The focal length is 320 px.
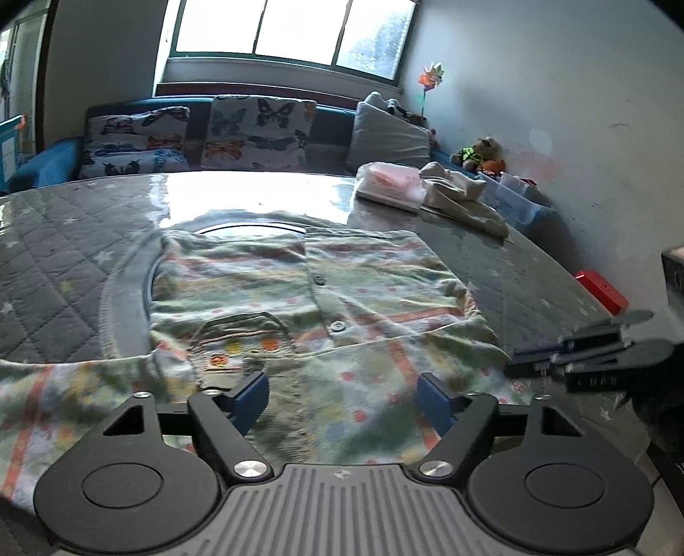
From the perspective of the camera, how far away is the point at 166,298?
0.831 feet

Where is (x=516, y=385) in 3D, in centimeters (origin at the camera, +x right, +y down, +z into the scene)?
(15.5, 7.6, 25.2)

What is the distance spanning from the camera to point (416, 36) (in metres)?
2.16

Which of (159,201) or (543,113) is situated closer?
(159,201)

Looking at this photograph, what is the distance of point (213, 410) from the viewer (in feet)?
0.28

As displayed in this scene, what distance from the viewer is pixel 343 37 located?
6.874ft

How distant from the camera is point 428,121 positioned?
2.28 meters

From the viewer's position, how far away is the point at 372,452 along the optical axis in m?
0.17

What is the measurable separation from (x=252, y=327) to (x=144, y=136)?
166.9 centimetres

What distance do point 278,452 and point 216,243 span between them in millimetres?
253

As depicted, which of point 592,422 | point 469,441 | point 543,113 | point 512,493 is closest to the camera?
point 512,493

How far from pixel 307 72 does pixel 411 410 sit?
271.2 centimetres

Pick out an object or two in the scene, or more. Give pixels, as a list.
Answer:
- quilted grey worktop [56,264]

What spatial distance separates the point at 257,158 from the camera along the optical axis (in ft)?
5.22

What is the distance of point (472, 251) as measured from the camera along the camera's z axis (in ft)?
1.60

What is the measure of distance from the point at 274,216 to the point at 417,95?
266.2 cm

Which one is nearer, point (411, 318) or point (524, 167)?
point (411, 318)

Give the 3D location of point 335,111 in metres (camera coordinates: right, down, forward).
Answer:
(-0.058, -1.202, 1.767)
